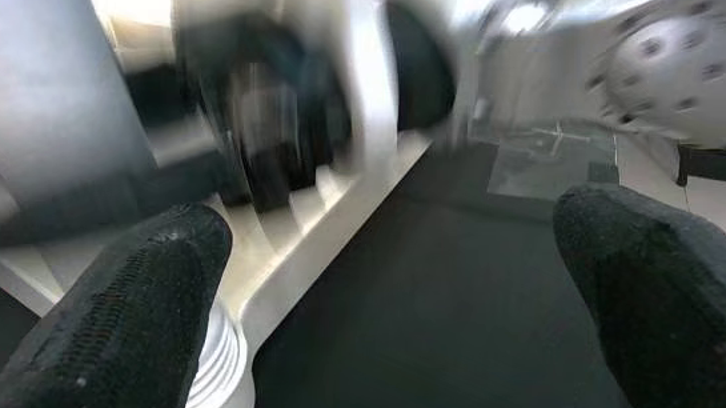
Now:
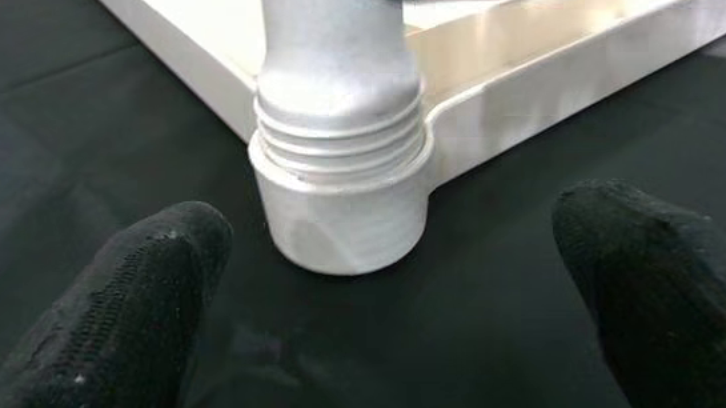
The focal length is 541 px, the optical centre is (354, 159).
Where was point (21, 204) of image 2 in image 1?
out of view
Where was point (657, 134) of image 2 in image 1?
[424, 234]
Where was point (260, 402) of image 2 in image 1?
out of view
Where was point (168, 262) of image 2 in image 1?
on the gripper
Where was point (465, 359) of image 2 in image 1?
out of view
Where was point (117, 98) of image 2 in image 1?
out of view
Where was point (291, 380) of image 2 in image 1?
out of view
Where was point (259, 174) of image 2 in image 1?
out of view
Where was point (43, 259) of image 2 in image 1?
out of view
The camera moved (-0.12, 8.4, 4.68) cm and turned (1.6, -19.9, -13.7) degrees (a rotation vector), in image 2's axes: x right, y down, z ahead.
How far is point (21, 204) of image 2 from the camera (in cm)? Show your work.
Same point in image 1: out of view, so can't triangulate
Depth ≈ 21.7 cm
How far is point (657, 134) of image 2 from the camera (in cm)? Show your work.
Same point in image 1: (424, 234)
Lens distortion: small
Without the rotation = (424, 234) rotated by (-1.6, 19.9, 13.7) degrees = (606, 299)
Parallax in y = 299 - 134 = 165 px
Pixels from centre = 299 - 159 = 140 px
Depth = (focal length * move down - pixels from centre * move ahead) / parallax = (541 * 8.4 - 140 * 4.68) / 165 = (4544.4 - 655.2) / 165 = 3889.2 / 165 = 23.6 cm
